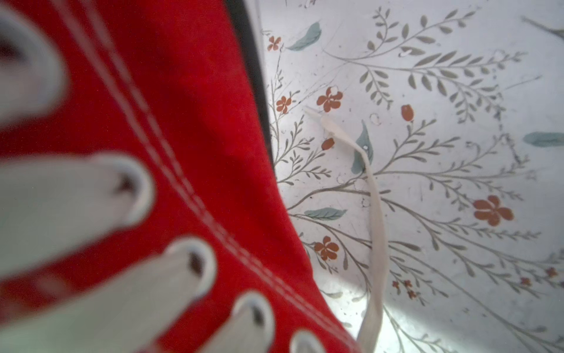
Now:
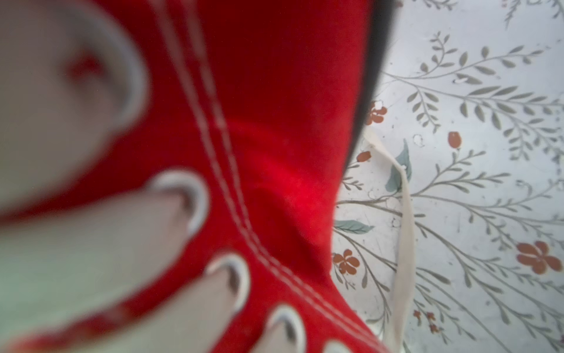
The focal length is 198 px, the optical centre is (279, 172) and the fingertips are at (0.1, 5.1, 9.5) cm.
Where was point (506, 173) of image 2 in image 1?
[456, 137]
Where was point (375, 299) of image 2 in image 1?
[357, 278]
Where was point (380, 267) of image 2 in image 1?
[357, 247]
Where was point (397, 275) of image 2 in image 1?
[373, 252]
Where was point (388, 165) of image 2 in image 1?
[350, 148]
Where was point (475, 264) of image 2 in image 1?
[439, 227]
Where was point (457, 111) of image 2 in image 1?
[406, 85]
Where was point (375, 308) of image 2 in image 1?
[359, 286]
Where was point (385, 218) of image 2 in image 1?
[355, 200]
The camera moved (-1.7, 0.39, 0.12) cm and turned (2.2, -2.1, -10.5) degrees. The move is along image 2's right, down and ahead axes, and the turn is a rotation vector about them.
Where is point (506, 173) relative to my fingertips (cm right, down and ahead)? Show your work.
In image 1: (456, 137)
Lens distortion: small
Corrected for the turn = (456, 137) rotated by (-2.2, 2.1, 10.5) degrees = (472, 178)
Disparity in x = 472 - 506 = -34 px
Pixels from centre = 472 - 279 = 193 px
Depth = (focal length * move right - pixels from centre * move ahead) / disparity = (198 * (-1.7) - 193 * 0.12) / (-34) = (-336.6 - 23.16) / (-34) = -359.76 / (-34) = 10.6 cm
Right of the camera ≈ 12.3 cm
Down from the camera ≈ 0.1 cm
Offset = (right, down, depth) - fingertips = (12.3, 0.1, 10.6) - (0.1, 5.1, 9.5) = (12.2, -5.0, 1.1) cm
Is that point where the fingertips would close? no
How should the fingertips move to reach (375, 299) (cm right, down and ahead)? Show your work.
In image 1: (357, 278)
Lens distortion: small
Corrected for the turn = (357, 278) rotated by (-2.2, 2.1, 10.5) degrees = (345, 303)
Disparity in x = 345 - 375 = -30 px
Pixels from centre = 345 - 279 = 66 px
Depth = (focal length * move right - pixels from centre * move ahead) / disparity = (198 * (-1.7) - 66 * 0.12) / (-30) = (-336.6 - 7.92) / (-30) = -344.52 / (-30) = 11.5 cm
Right of the camera ≈ 5.6 cm
Down from the camera ≈ 6.9 cm
Offset = (right, down, depth) - fingertips = (5.6, 6.9, 11.5) - (0.1, 5.1, 9.5) = (5.5, 1.8, 2.0) cm
Is that point where the fingertips would close? no
